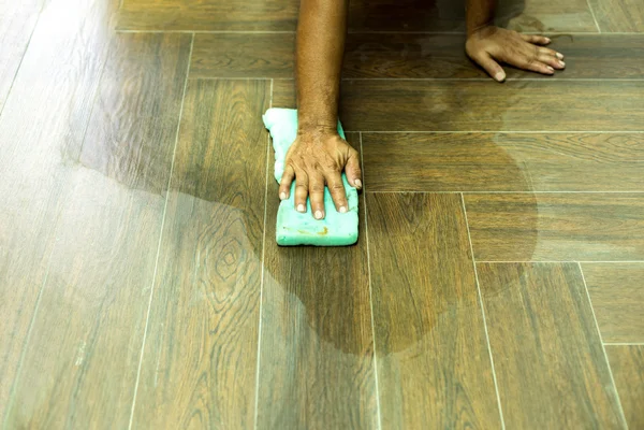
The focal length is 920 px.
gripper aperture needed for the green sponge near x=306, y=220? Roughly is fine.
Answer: 10 centimeters
